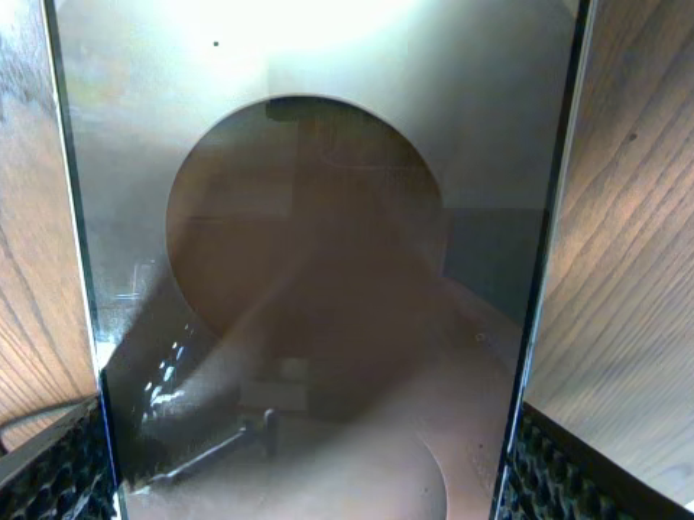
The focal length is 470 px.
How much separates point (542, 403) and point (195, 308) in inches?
14.09

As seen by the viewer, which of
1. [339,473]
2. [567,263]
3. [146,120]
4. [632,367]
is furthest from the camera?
[632,367]

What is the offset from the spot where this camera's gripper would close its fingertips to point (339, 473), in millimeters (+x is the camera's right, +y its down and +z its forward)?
(5, 10, 1)

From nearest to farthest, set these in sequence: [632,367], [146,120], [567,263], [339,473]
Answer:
1. [146,120]
2. [339,473]
3. [567,263]
4. [632,367]

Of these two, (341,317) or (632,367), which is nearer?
(341,317)

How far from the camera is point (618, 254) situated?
0.846 feet

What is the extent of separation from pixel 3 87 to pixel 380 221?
152 mm

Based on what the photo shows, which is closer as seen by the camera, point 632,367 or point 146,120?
point 146,120

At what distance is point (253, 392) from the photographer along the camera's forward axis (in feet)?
0.295

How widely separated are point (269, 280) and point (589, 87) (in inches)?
6.38

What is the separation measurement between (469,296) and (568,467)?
0.099 ft

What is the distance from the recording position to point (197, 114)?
0.245ft

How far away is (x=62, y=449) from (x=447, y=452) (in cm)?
6.9

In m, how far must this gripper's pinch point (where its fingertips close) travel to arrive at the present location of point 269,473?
0.014

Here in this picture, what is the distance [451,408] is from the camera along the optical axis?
91mm

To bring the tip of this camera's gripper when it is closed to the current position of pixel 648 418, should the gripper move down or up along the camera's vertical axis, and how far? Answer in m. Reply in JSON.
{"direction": "down", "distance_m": 0.105}

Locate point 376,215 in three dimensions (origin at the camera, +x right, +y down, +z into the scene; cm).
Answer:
(0.5, -0.8, 8.1)

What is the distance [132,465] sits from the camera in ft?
0.301

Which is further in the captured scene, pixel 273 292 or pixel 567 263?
pixel 567 263

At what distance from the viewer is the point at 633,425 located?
433 millimetres

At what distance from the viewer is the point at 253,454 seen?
0.094 meters

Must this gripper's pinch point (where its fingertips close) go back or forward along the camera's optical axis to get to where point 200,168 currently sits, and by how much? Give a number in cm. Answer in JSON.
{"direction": "back", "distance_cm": 1.7}

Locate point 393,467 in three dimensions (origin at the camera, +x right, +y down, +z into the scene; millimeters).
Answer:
(9, 42, 95)

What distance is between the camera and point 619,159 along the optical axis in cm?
21.1

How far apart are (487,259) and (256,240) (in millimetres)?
40

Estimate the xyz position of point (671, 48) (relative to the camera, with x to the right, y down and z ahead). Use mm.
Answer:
(118, -77, 178)

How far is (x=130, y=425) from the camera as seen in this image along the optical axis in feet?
0.293
